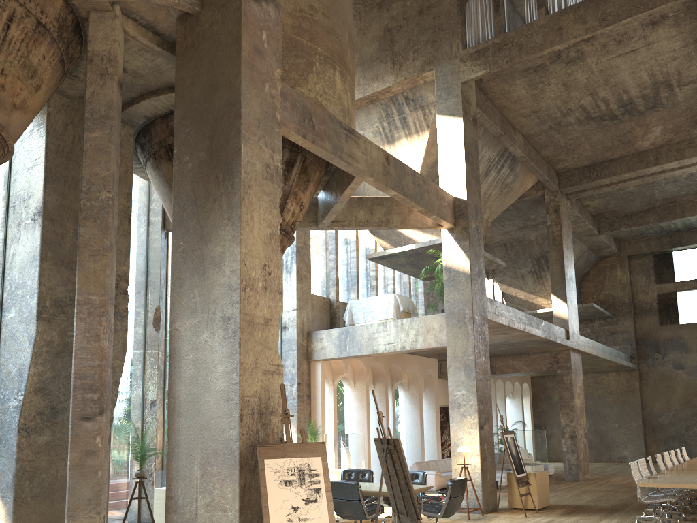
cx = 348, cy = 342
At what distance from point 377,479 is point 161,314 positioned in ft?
26.3

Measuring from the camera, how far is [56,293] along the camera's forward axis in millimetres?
8005

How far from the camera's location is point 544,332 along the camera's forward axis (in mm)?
15413

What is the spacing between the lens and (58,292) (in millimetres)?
8025

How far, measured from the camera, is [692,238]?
79.9 ft

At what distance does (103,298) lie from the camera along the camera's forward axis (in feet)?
20.5

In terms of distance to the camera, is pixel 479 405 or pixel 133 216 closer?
pixel 479 405

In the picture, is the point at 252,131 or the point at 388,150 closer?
the point at 252,131

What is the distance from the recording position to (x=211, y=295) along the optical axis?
6.12 metres

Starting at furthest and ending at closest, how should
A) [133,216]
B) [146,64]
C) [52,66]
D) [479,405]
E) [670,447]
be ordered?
[133,216] > [670,447] > [479,405] > [146,64] > [52,66]

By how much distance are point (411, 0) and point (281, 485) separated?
1228 cm

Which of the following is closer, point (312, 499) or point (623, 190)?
point (312, 499)

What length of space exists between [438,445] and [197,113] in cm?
1458

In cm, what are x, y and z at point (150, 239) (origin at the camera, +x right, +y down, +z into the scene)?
(-392, -204, 1183)

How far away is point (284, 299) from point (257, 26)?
8.75 meters

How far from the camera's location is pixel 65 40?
267 inches

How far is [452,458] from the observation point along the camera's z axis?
11.8m

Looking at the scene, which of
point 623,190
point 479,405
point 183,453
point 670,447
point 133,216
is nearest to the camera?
point 183,453

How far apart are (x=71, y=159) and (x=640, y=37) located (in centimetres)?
1104

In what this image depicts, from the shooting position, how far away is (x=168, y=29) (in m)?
7.19

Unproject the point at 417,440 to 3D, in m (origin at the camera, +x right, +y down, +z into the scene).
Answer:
(2.11, 2.99, 18.31)

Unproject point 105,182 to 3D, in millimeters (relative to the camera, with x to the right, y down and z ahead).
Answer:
(-2609, -1715, 6430)

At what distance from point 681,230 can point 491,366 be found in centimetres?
1166
